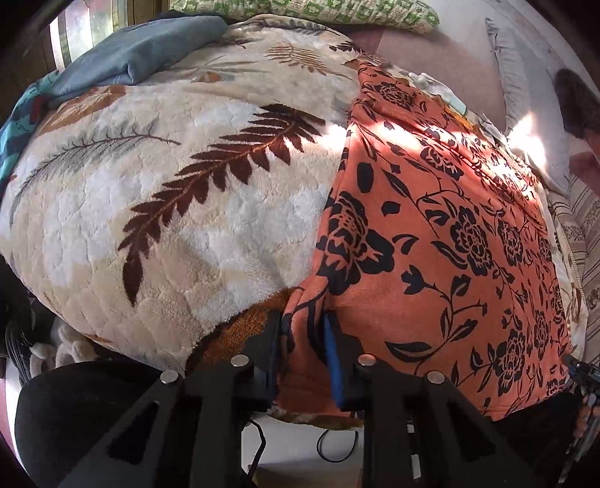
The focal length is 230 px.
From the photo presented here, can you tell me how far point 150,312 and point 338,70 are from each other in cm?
42.4

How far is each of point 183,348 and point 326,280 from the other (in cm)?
8.6

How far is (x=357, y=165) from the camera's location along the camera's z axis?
0.162 m

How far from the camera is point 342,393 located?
2.57 inches

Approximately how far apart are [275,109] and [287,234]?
13.4cm

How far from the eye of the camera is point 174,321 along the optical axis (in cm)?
10.9

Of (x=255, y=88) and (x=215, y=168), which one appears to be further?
(x=255, y=88)

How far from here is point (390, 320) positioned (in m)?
0.124

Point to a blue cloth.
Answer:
[138,48]

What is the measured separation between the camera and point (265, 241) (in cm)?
13.3

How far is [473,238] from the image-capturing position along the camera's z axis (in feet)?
0.574

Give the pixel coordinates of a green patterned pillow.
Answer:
[318,11]

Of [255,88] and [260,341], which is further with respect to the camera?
[255,88]

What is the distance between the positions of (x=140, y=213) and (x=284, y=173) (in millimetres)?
103

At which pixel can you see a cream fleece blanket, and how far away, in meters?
(188, 206), 0.129 meters

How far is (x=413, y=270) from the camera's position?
0.141m

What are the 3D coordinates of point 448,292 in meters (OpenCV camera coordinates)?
(0.109, 0.026, 0.142)

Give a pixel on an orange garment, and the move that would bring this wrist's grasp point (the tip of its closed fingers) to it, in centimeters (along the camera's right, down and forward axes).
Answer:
(431,244), offset (10.1, -4.5, 2.4)

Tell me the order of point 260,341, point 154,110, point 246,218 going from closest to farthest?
point 260,341 < point 246,218 < point 154,110

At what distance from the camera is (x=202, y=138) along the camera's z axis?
0.505 feet

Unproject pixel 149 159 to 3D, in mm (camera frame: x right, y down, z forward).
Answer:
(-115, -75, 137)
